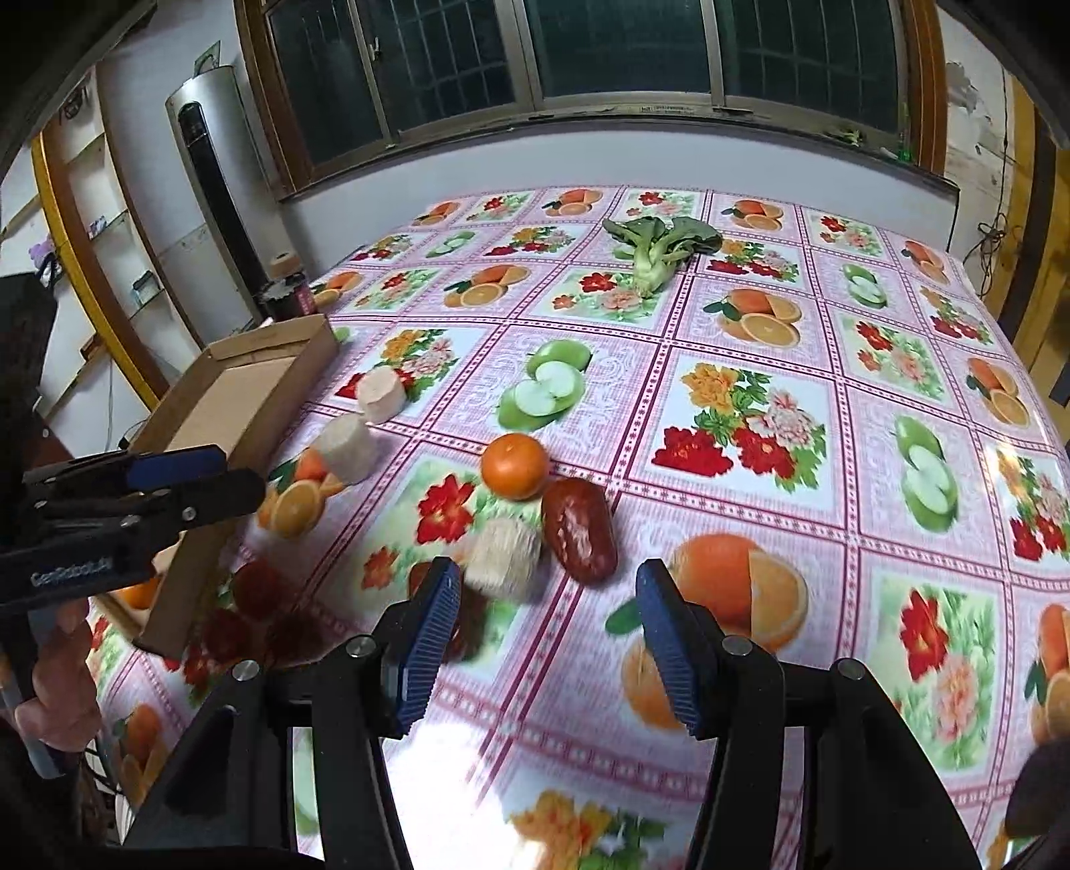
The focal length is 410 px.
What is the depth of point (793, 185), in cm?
82.9
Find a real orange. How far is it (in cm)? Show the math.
Position in the image: (515, 466)
Opposite edges: (480, 459), (549, 475)
Size in pixels = √((549 - 480)² + (475 - 459)²) = 71 px
Physical size ≈ 3.4 cm
Distance = focal length × physical size / size in pixels = 410 × 3.4 / 71 = 19.6 cm
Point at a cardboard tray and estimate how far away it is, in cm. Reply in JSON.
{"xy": [228, 402], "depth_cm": 31.8}
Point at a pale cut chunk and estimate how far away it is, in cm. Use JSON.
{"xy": [503, 557], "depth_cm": 15.8}
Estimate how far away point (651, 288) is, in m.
0.306
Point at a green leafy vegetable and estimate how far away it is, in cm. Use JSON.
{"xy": [659, 248], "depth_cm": 32.0}
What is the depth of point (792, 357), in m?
0.241
